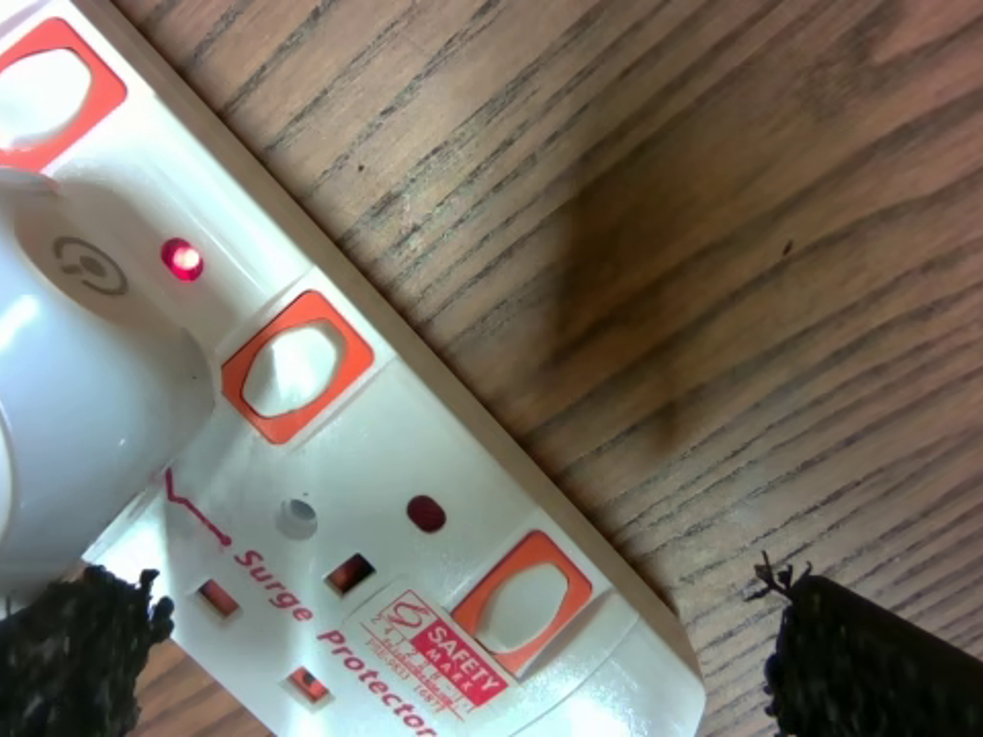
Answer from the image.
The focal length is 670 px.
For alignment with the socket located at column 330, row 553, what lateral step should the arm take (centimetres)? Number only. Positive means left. 2.3
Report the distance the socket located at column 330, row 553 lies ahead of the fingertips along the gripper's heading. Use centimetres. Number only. 1.5
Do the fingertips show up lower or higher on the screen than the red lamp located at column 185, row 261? lower
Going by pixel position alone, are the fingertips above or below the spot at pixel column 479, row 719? above
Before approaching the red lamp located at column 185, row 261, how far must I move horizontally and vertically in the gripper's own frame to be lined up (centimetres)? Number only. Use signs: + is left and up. [4.3, 4.4]
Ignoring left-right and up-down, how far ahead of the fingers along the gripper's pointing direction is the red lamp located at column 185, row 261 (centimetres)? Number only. 2.6
